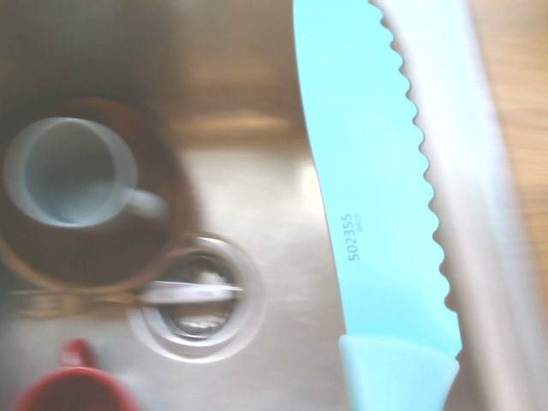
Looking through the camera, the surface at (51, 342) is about 15.0 in away.
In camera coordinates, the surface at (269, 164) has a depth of 16.3 in.
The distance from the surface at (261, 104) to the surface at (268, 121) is 0.6 in.
